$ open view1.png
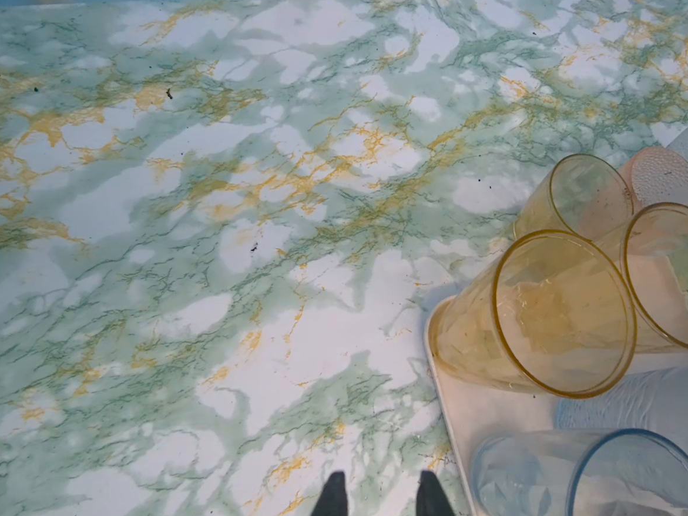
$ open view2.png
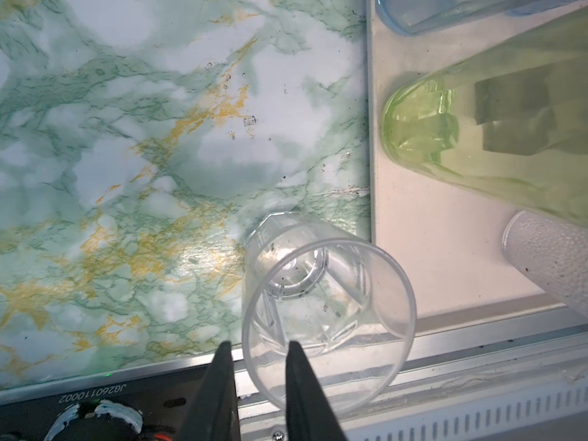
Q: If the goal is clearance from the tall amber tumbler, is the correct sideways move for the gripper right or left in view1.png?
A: left
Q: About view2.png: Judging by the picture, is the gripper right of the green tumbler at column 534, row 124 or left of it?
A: left
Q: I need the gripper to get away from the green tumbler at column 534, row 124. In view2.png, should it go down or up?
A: down
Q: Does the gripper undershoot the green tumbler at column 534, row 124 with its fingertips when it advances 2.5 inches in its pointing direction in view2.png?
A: no
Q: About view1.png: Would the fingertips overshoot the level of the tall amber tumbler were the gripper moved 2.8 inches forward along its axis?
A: no
